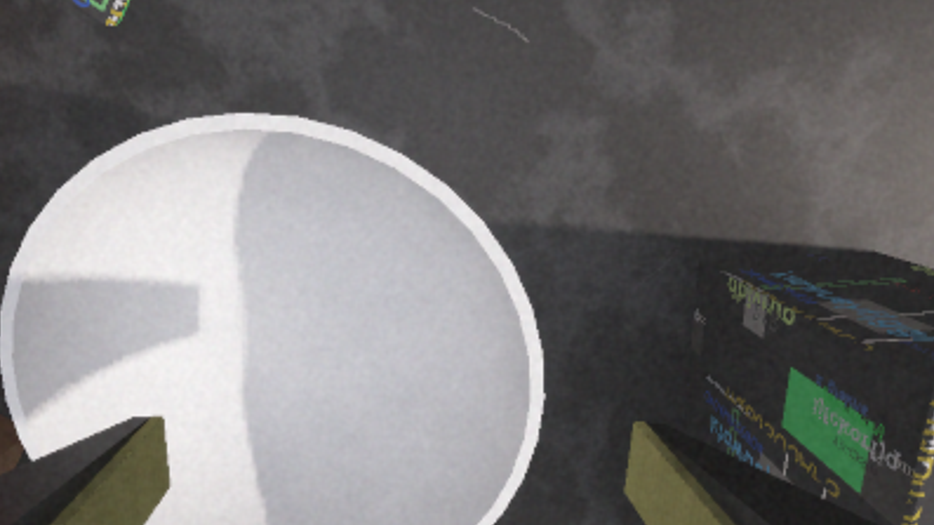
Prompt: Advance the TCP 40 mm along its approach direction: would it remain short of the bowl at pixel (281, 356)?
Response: Yes

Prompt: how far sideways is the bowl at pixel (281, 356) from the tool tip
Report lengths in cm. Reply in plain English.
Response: The left/right gap between the gripper fingers and the bowl at pixel (281, 356) measures 3.8 cm left.

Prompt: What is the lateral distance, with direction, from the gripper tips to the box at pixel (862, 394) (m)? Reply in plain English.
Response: The TCP must translate sideways to align with the box at pixel (862, 394), by 0.088 m right.

